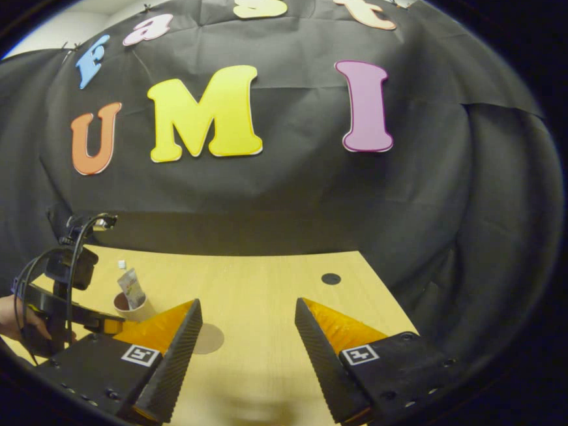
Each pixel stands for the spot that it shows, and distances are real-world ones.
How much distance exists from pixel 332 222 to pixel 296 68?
1.846 ft

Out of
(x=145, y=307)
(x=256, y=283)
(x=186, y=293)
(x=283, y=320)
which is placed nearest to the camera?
(x=145, y=307)

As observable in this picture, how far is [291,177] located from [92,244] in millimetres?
878

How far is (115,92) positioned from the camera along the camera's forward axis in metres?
0.41

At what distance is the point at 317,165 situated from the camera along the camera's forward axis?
1.939 feet

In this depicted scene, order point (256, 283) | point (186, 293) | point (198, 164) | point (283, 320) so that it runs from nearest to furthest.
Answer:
point (283, 320) < point (186, 293) < point (256, 283) < point (198, 164)

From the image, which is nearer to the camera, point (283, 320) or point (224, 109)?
point (283, 320)

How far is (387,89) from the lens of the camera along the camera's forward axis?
1.662 feet

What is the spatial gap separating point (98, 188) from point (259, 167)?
23.64 inches

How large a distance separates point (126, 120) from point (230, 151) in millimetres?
393

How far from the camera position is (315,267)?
1.899ft

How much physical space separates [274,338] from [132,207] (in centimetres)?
63.7

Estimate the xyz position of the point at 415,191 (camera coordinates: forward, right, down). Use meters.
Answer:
(0.634, 0.477, -0.083)

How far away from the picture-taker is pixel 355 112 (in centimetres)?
53.6

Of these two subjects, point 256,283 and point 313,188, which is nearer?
point 256,283

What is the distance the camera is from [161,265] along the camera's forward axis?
540 millimetres

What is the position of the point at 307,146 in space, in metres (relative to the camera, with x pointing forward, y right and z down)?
(0.570, 0.072, -0.216)

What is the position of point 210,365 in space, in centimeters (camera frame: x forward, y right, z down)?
(25.1, -11.2, 30.2)

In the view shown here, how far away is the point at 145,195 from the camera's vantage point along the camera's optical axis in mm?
571

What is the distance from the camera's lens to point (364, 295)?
0.45m

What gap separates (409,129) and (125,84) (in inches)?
38.67

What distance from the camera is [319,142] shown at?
567mm

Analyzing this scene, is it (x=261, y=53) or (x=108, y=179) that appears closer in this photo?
(x=261, y=53)
